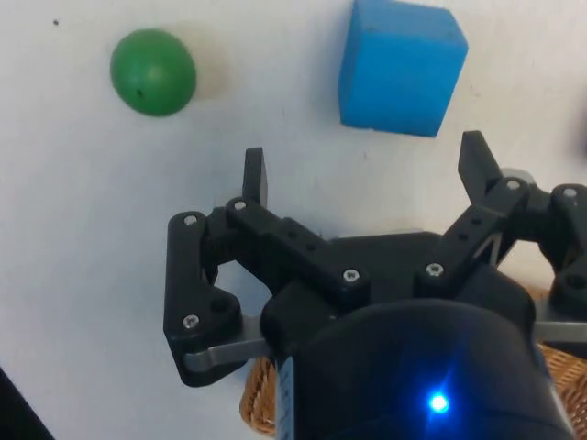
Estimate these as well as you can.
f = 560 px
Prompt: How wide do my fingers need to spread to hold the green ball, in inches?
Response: 1.7

